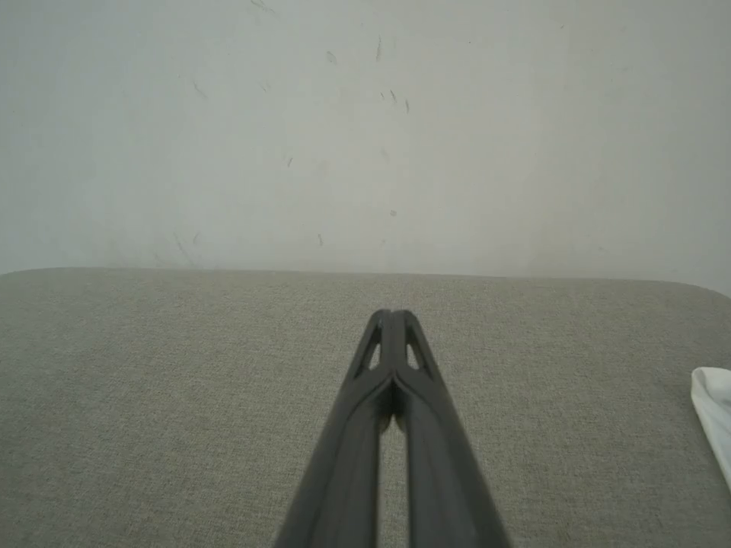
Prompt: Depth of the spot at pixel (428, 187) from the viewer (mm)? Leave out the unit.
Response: 550

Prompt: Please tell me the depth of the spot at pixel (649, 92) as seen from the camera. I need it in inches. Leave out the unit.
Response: 16.9

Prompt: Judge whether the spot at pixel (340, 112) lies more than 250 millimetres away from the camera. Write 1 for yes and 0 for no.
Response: 1

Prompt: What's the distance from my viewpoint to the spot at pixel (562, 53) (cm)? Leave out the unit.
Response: 43.3

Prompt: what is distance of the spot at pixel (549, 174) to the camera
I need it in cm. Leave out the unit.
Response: 50.3

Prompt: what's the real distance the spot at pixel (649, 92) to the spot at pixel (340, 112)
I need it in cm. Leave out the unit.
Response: 39.7

